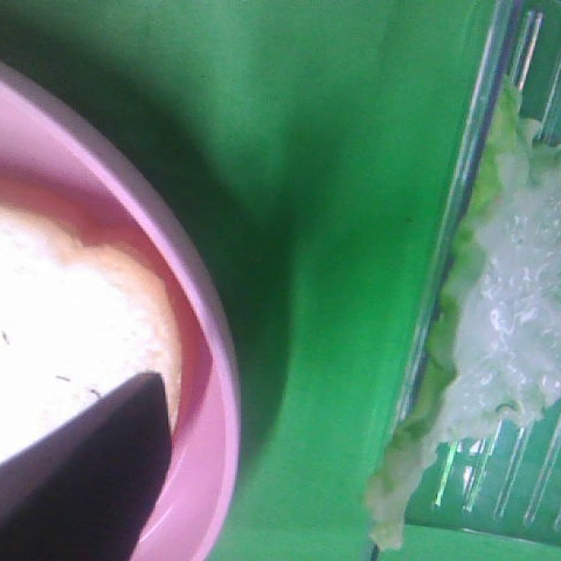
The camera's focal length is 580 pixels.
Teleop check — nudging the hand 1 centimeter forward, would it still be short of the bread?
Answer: Yep.
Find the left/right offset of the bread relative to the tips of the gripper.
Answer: 7.2 centimeters to the left.
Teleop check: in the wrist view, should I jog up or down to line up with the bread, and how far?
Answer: 0.6 centimeters up.
